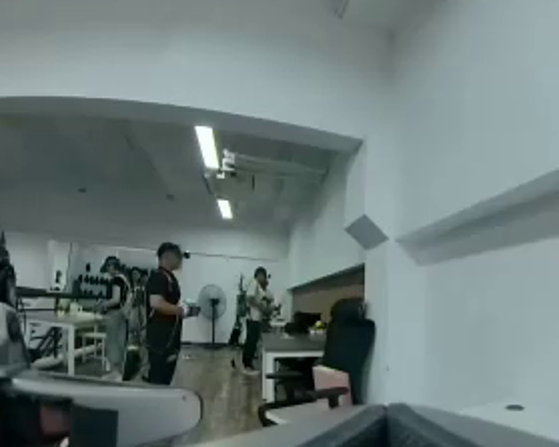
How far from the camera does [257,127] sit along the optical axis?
1.986m

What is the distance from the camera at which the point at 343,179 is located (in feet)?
10.778

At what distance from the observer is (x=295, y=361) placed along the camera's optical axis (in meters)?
2.427

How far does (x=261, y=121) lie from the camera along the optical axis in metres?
1.902

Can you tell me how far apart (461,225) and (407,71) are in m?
1.212

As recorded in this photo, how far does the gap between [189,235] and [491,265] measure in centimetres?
590.7

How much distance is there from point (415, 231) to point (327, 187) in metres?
2.633

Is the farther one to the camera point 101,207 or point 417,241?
point 101,207

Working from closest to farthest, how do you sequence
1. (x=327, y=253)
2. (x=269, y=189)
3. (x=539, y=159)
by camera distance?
(x=539, y=159), (x=327, y=253), (x=269, y=189)

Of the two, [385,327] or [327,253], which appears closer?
[385,327]

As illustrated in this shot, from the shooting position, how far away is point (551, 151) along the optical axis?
624 mm

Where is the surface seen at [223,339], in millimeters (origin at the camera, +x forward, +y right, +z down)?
(5749, -1147, 2182)

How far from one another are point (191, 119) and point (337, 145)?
97.1cm

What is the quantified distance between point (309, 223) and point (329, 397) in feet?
11.464

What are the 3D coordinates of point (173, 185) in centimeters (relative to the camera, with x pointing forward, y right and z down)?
(634.5, -215.1, -76.8)

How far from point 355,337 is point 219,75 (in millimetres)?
1870

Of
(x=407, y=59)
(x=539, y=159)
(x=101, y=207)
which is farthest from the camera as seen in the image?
(x=101, y=207)

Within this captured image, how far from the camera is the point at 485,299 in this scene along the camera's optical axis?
1.007 metres

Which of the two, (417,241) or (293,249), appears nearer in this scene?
(417,241)

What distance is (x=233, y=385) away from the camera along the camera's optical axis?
12.475ft

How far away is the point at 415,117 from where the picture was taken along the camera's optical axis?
1.594 meters

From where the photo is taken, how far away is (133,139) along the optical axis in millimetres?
4936

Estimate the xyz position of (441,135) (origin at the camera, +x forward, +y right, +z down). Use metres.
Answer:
(1.278, 0.746, -0.444)
